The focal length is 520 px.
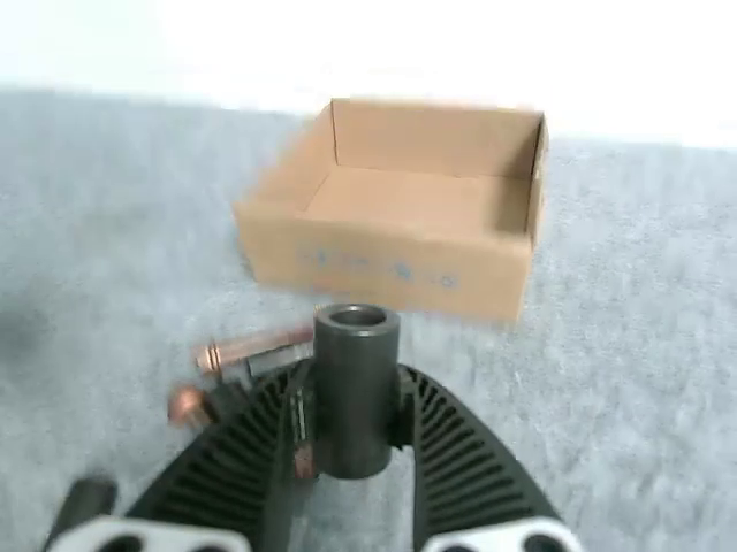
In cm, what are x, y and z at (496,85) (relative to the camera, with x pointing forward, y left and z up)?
(42.0, -9.3, 15.4)

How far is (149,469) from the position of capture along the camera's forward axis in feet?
0.722

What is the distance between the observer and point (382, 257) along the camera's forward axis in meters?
0.255

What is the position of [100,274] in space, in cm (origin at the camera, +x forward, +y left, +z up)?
(31.9, 17.2, 0.2)

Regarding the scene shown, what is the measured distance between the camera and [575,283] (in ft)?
0.960

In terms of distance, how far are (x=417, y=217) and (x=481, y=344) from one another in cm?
11.2

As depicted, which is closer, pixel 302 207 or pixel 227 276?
pixel 227 276

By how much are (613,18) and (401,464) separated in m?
0.340

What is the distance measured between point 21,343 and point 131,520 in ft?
0.860

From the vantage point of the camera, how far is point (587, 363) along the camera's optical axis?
24.9 cm

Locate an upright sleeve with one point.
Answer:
[355,338]

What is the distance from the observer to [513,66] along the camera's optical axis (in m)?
0.407

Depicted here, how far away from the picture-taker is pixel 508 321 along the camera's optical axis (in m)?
0.267

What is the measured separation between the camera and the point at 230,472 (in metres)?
0.086

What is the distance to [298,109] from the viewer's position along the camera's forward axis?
0.483m

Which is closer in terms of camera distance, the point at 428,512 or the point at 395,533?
the point at 428,512

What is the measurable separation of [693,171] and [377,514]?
0.329m

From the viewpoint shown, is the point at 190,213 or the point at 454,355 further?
the point at 190,213
